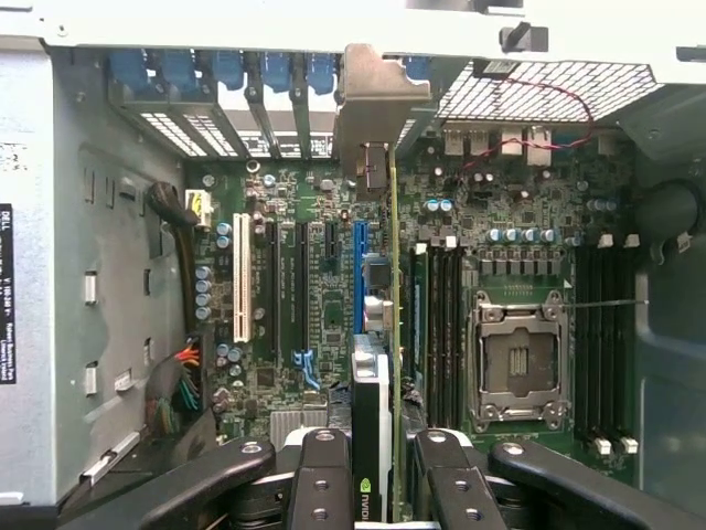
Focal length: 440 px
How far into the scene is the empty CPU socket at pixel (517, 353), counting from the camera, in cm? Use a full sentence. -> Seen from the camera, the empty CPU socket at pixel (517, 353) lies at a depth of 31.5 cm.
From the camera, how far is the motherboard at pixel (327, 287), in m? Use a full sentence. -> The motherboard at pixel (327, 287) sits 0.307 m from the camera.
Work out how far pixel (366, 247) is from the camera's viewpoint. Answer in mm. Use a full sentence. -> In camera coordinates, pixel (366, 247) has a depth of 303 mm.
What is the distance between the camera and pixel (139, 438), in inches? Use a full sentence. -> Pixel (139, 438) has a depth from the camera of 8.6 in.
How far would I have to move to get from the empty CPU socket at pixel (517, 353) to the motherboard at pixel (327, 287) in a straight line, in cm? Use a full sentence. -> The empty CPU socket at pixel (517, 353) and the motherboard at pixel (327, 287) are 14.7 cm apart.
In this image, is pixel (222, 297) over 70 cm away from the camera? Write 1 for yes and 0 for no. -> 0
